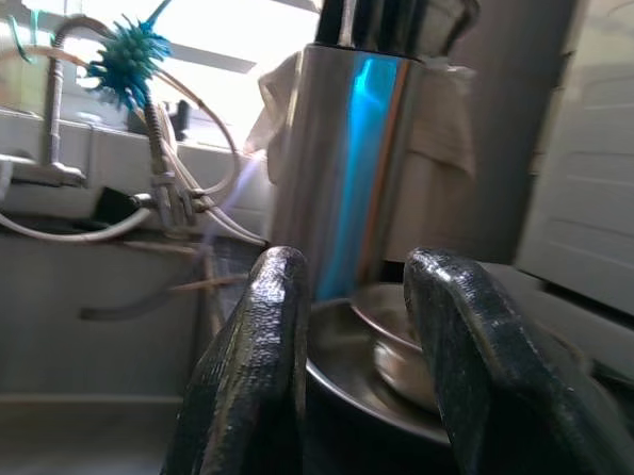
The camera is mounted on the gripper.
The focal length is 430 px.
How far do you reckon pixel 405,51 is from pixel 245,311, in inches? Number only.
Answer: 15.2
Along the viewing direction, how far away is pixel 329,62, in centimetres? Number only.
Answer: 36.1
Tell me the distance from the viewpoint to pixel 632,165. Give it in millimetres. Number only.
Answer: 457
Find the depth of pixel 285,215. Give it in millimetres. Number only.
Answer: 387
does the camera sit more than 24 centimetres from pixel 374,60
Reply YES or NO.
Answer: YES
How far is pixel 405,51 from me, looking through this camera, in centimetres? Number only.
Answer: 39.5
